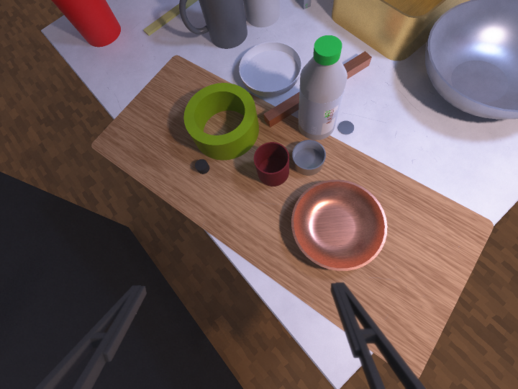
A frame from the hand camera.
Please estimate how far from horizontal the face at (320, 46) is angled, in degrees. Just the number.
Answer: 0
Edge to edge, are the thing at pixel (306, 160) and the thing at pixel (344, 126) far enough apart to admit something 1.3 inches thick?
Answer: yes
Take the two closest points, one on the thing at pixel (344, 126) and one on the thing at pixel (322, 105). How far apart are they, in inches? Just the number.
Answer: 0.2
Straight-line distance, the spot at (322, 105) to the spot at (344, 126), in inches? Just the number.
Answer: 3.8
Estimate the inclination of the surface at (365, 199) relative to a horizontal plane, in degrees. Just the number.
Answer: 51
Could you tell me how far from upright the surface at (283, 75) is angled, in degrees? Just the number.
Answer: 90
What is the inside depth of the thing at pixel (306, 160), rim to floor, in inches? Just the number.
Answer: 0.8
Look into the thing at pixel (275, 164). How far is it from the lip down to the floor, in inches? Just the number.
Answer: 1.7
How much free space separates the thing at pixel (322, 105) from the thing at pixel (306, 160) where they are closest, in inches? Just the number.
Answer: 0.6
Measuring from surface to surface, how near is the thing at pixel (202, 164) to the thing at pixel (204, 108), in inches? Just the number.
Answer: 0.4
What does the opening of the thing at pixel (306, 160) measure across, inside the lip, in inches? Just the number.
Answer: 1.7
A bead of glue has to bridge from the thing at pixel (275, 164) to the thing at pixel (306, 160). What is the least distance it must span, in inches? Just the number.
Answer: 0.3
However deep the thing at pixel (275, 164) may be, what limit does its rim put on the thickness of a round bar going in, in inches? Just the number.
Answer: 1.8
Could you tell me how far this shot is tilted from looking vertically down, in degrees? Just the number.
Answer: 20
